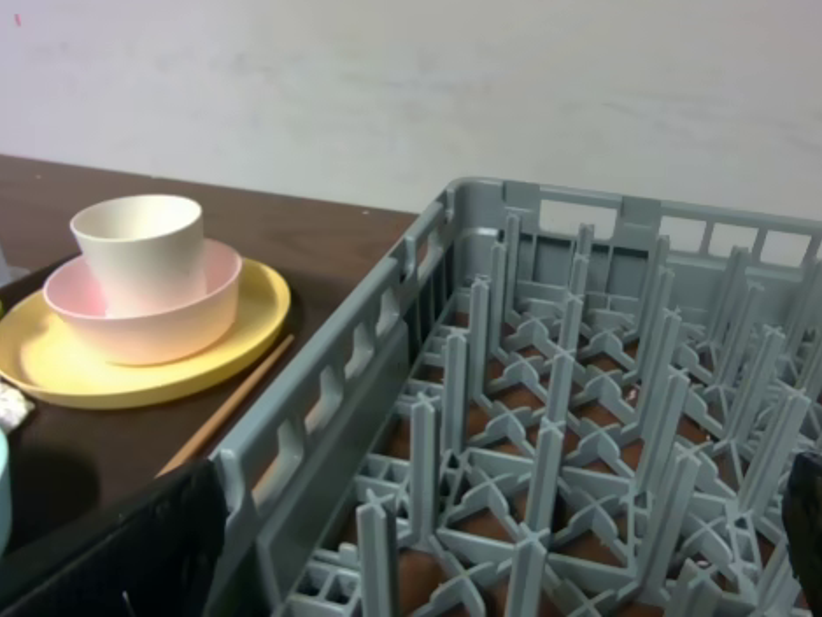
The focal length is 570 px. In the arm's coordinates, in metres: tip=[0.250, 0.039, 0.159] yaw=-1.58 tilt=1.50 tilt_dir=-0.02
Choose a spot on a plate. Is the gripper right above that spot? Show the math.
Plate: pixel (44, 361)
Going straight down, the gripper lands: below the picture
Error right in the picture ≈ -0.285 m
Error up in the picture ≈ 0.233 m
Picture right, in the arm's axes = (cos(yaw), sin(yaw)) = (cos(-1.58), sin(-1.58)) = (-0.009, -1.000)
Picture up, in the arm's axes = (-sin(yaw), cos(yaw)) = (1.000, -0.009)
Move = error right × picture right + error up × picture up = -0.285 × (-0.009, -1.000) + 0.233 × (1.000, -0.009) = (0.236, 0.283) m
Target = tip + move = (0.250, 0.039) + (0.236, 0.283) = (0.486, 0.322) m
Distance to move = √(0.236² + 0.283²) = 0.368 m
Lined up (within 0.02 m)? 0.368 ≥ 0.02, so no
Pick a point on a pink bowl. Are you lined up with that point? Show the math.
Pink bowl: pixel (156, 337)
Going straight down, the gripper lands: below the picture
Error right in the picture ≈ -0.207 m
Error up in the picture ≈ 0.235 m
Picture right, in the arm's axes = (cos(yaw), sin(yaw)) = (cos(-1.58), sin(-1.58)) = (-0.009, -1.000)
Picture up, in the arm's axes = (-sin(yaw), cos(yaw)) = (1.000, -0.009)
Move = error right × picture right + error up × picture up = -0.207 × (-0.009, -1.000) + 0.235 × (1.000, -0.009) = (0.237, 0.205) m
Target = tip + move = (0.250, 0.039) + (0.237, 0.205) = (0.487, 0.244) m
Distance to move = √(0.237² + 0.205²) = 0.313 m
Lined up (within 0.02 m)? 0.313 ≥ 0.02, so no
